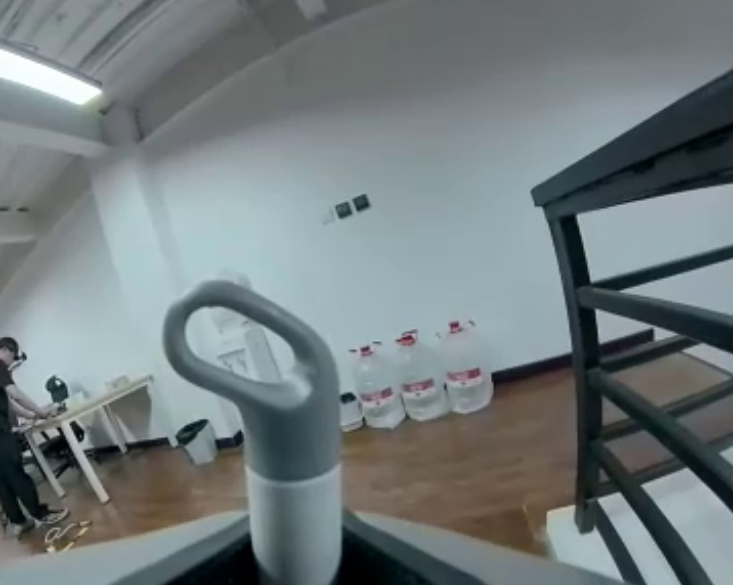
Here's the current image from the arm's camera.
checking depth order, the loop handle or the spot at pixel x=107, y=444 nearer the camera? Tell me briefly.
The loop handle sits closer.
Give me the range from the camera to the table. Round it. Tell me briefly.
The depth is 1.8 m.
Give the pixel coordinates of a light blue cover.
I can't see the light blue cover here.
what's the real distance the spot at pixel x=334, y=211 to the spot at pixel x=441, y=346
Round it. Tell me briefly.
My estimate is 1.1 m.
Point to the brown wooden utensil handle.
No brown wooden utensil handle in view, so I can't say.
